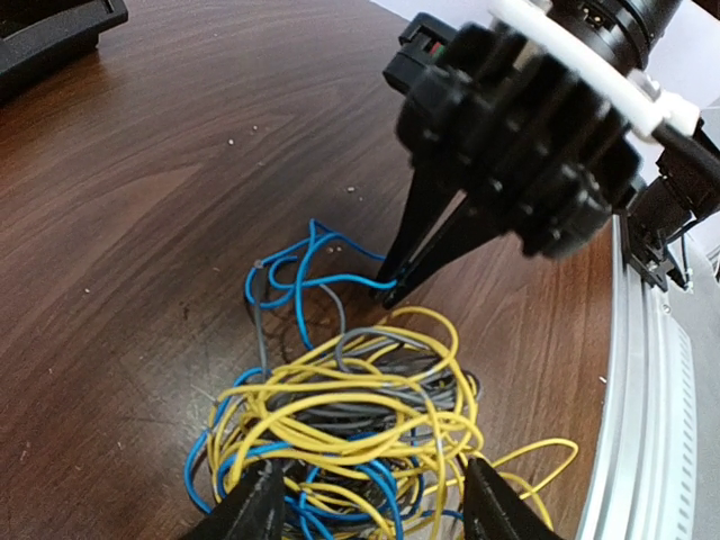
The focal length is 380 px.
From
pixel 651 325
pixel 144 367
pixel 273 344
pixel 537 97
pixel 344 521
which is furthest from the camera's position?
pixel 651 325

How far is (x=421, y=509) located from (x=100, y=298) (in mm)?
146

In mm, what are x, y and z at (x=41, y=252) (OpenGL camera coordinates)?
(-141, 13, -120)

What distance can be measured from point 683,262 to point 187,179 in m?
0.548

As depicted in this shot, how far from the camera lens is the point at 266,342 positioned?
0.143 metres

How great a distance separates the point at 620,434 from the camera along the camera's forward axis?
18.7cm

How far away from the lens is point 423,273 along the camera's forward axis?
146 millimetres

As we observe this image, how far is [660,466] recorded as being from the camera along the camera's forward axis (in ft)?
0.601

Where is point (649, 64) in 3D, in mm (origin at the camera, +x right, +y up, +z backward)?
(414, 320, -390)

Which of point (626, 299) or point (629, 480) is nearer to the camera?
point (629, 480)

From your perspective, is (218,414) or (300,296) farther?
(300,296)

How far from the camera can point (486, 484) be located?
0.074 m

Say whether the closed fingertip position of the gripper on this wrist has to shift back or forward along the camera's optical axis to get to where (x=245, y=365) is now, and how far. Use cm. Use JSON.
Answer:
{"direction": "forward", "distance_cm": 4.2}

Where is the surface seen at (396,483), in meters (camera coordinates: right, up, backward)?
(0.008, -0.060, -0.102)

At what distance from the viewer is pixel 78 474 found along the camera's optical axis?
0.088 meters

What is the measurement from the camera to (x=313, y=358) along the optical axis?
14.4 centimetres

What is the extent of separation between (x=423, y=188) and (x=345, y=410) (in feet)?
0.256

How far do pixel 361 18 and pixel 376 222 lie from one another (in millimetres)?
383

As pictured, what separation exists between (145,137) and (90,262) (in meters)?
0.087

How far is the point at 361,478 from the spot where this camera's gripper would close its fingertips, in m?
0.008

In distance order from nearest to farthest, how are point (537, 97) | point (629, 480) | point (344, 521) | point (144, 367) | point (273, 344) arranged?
point (537, 97)
point (344, 521)
point (144, 367)
point (273, 344)
point (629, 480)

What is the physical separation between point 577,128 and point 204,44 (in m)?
0.318

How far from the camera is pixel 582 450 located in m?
0.170

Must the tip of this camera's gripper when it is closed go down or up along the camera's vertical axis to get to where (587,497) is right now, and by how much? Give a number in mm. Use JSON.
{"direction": "down", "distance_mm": 61}

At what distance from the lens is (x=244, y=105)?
0.726 ft

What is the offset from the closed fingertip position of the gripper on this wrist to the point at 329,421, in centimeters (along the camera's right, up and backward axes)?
(-1.3, 1.1, -1.5)

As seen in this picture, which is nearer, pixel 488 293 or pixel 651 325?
pixel 488 293
